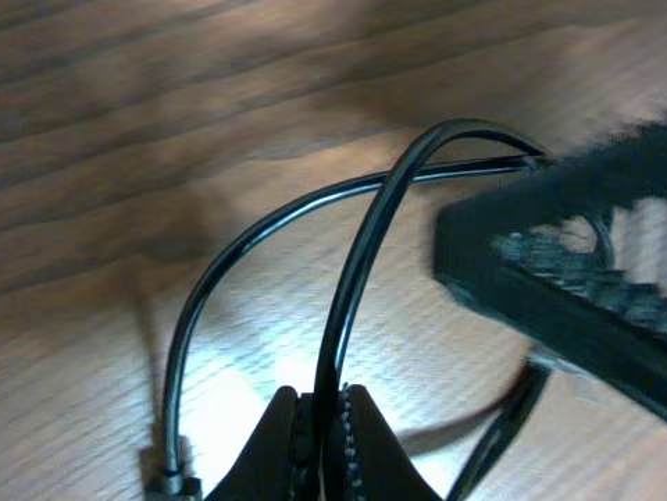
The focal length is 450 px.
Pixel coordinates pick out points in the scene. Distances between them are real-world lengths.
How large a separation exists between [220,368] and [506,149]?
12.5 cm

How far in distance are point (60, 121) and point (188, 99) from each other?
1.31 inches

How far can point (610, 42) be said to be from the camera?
18.2 centimetres

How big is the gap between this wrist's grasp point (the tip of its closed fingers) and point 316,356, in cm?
5.1

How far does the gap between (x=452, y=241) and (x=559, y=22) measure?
136 millimetres

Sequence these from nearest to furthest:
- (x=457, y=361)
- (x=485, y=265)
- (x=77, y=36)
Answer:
(x=485, y=265) → (x=77, y=36) → (x=457, y=361)

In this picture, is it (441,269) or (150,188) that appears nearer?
(441,269)

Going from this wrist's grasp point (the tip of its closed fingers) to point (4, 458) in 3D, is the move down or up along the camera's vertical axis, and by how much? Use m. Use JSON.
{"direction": "down", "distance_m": 0.021}

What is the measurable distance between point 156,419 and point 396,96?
125mm

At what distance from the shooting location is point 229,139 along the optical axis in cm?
13.1

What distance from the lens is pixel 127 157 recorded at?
0.399 feet

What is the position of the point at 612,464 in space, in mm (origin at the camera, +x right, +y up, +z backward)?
(125, -96, -203)

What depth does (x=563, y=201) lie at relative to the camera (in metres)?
0.074

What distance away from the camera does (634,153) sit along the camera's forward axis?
0.222ft

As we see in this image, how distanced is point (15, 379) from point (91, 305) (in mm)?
26

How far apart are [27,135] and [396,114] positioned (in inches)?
4.22

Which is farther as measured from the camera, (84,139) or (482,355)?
(482,355)

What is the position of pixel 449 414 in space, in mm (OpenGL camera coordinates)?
(43, -61, -168)

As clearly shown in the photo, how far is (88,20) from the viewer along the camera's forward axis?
0.115 meters

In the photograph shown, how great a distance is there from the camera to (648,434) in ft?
0.690

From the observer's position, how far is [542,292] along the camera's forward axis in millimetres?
77

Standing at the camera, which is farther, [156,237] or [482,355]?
[482,355]

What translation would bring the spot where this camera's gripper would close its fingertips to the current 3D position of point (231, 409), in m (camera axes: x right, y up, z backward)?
(-0.028, -0.015, -0.042)

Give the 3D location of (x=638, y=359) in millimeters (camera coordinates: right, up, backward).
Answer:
(47, -17, -69)

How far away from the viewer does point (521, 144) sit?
0.543 feet

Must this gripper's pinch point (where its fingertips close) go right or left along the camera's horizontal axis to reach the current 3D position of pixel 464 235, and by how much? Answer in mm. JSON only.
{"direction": "right", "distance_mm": 28}

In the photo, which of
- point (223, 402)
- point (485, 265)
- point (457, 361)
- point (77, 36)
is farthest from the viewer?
point (457, 361)
